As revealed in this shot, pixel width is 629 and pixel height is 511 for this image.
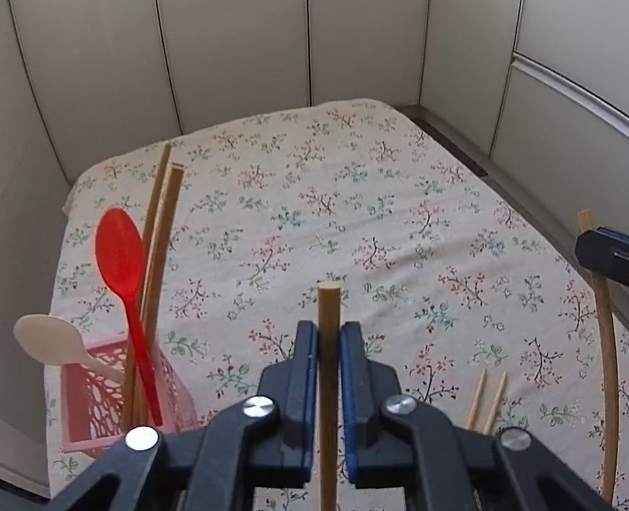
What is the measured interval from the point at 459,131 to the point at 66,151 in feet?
3.774

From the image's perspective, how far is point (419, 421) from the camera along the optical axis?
2.59 inches

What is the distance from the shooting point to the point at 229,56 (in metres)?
0.860

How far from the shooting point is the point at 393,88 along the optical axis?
3.572ft

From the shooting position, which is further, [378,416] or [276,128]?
[276,128]

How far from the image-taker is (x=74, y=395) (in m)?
0.194

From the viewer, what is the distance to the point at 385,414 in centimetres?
6.9

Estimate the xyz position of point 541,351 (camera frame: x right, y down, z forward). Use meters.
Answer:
(0.214, 0.094, 0.303)

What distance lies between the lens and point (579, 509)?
0.127ft

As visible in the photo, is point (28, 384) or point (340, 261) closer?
point (340, 261)

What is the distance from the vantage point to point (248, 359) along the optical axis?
12.36 inches

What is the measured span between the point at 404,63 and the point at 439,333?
0.988 meters

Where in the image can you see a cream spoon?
(45, 339)

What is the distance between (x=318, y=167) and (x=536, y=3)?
2.093 feet

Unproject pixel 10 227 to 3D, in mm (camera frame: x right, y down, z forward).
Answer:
(-619, -48, 574)

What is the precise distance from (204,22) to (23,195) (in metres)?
0.598

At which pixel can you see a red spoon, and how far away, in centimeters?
(120, 257), 16.9 centimeters

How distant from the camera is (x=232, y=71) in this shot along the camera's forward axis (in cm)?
89.1

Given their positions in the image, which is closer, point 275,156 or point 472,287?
point 472,287
